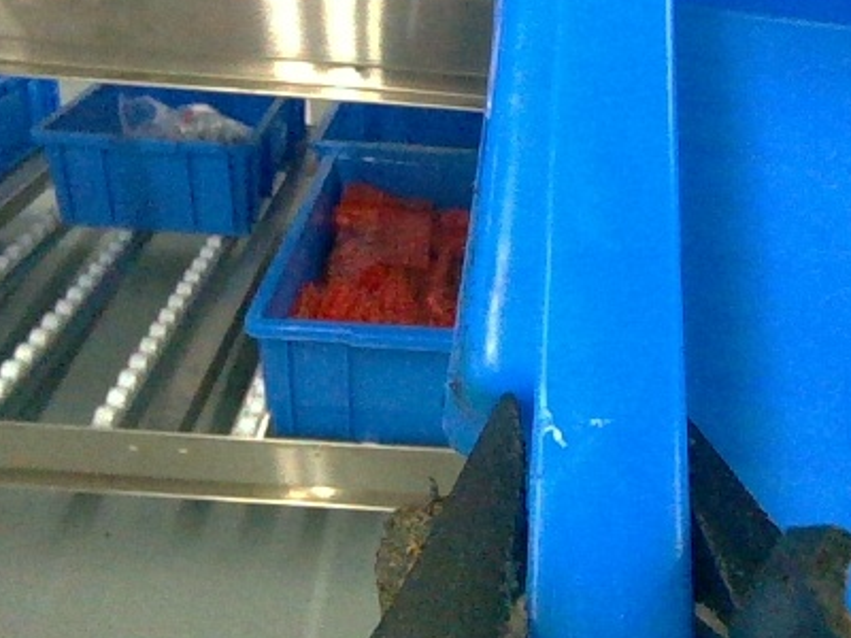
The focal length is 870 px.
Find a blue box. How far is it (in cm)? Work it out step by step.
Pixel: (115, 179)
Edge pixels: (48, 152), (280, 167)
Size in pixels = sqrt((280 - 48)**2 + (167 - 152)**2) = 232 px
True size ~ 33.4 cm
Distance from the camera = focal length * true size / size in pixels = 870 * 33.4 / 232 = 125.2 cm
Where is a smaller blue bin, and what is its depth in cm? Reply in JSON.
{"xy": [343, 381], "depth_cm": 92.7}
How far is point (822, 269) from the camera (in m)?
0.272
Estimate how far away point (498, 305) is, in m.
0.092
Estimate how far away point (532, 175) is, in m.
0.098
